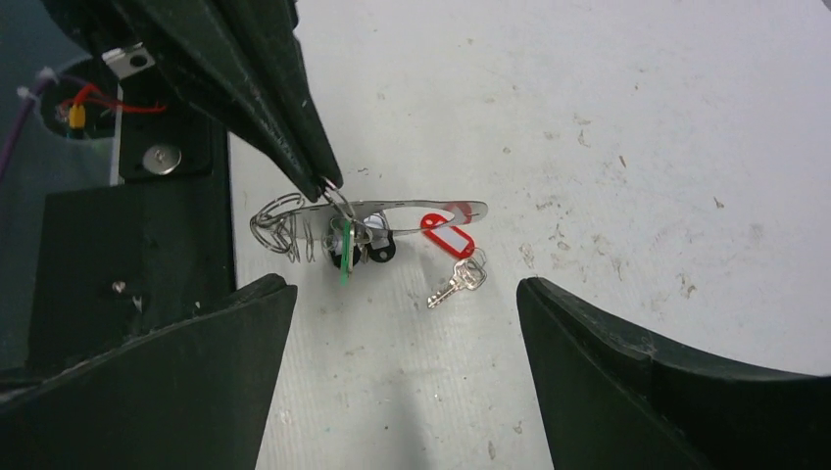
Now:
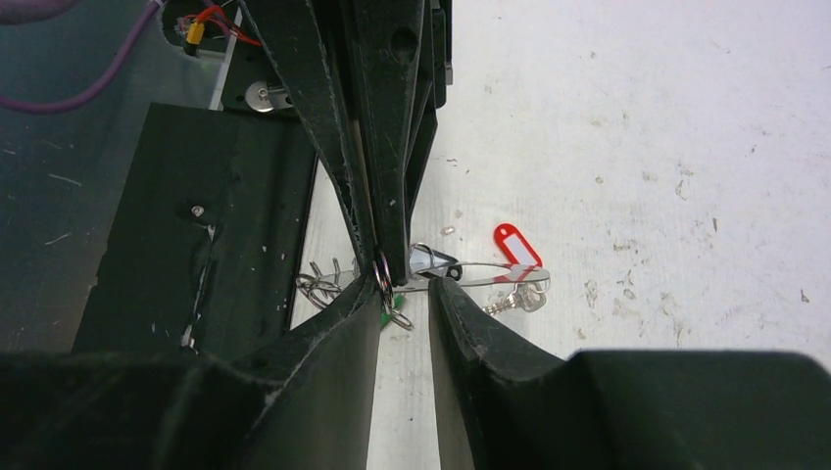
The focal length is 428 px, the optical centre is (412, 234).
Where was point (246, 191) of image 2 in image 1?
[166, 254]
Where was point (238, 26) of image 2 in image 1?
[121, 100]
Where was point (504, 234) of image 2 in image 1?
[430, 224]
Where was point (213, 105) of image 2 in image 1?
[112, 180]
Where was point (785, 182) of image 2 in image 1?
[672, 108]
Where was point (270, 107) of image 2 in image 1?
[171, 166]
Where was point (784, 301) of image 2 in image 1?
[703, 211]
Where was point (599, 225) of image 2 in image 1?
[517, 191]
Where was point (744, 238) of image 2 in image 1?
[651, 166]
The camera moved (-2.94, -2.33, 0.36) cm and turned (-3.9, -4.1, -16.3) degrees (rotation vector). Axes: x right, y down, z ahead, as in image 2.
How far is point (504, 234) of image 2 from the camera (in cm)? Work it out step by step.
Match in image 1: (430, 224)
Lens distortion: small
Without the rotation = (430, 224) rotated by (3.9, 4.1, 16.3) degrees = (467, 205)
Parallax in x = 467 - 504 = -37 px
Pixels from centre = 467 - 412 = 55 px
Depth = (focal length * move right - pixels from centre * move ahead) / parallax = (428 * (-2.94) - 55 * 0.36) / (-37) = (-1258.32 - 19.8) / (-37) = -1278.12 / (-37) = 34.5 cm
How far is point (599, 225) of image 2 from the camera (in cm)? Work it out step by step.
Match in image 1: (517, 191)
Lens distortion: small
Without the rotation = (517, 191) rotated by (3.9, 4.1, 16.3) degrees = (563, 197)
Parallax in x = 563 - 599 = -36 px
Pixels from centre = 563 - 412 = 151 px
Depth = (focal length * move right - pixels from centre * move ahead) / parallax = (428 * (-2.94) - 151 * 0.36) / (-36) = (-1258.32 - 54.36) / (-36) = -1312.68 / (-36) = 36.5 cm
